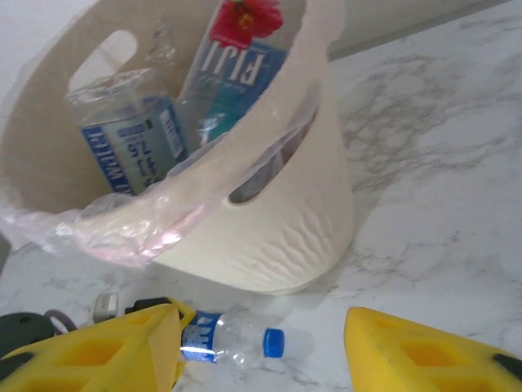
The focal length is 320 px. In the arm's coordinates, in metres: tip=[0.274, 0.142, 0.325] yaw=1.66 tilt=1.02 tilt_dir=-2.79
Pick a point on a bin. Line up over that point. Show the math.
Bin: at (271, 244)
Where the gripper would land: (379, 370)
Offset right in the picture ≈ -0.049 m
Offset up in the picture ≈ 0.083 m
Picture right, in the arm's axes = (cos(yaw), sin(yaw)) = (cos(1.66), sin(1.66)) = (-0.089, 0.996)
Picture up, in the arm's axes = (-sin(yaw), cos(yaw)) = (-0.996, -0.089)
Move = offset right · picture right + offset up · picture up = -0.049 · (-0.089, 0.996) + 0.083 · (-0.996, -0.089) = (-0.078, -0.056) m
New position = tip + move = (0.274, 0.142) + (-0.078, -0.056) = (0.196, 0.086) m
Length of the move = √((-0.078)² + (-0.056)²) = 0.096 m
Lined up before the move (within 0.02 m)? 0.096 ≥ 0.02, so no
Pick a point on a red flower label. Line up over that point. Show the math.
Red flower label: at (243, 20)
Where the gripper would land: (379, 370)
Offset right in the picture ≈ -0.016 m
Offset up in the picture ≈ 0.176 m
Picture right, in the arm's axes = (cos(yaw), sin(yaw)) = (cos(1.66), sin(1.66)) = (-0.089, 0.996)
Picture up, in the arm's axes = (-sin(yaw), cos(yaw)) = (-0.996, -0.089)
Move = offset right · picture right + offset up · picture up = -0.016 · (-0.089, 0.996) + 0.176 · (-0.996, -0.089) = (-0.174, -0.032) m
New position = tip + move = (0.274, 0.142) + (-0.174, -0.032) = (0.100, 0.110) m
Length of the move = √((-0.174)² + (-0.032)²) = 0.177 m
Lined up before the move (within 0.02 m)? 0.177 ≥ 0.02, so no
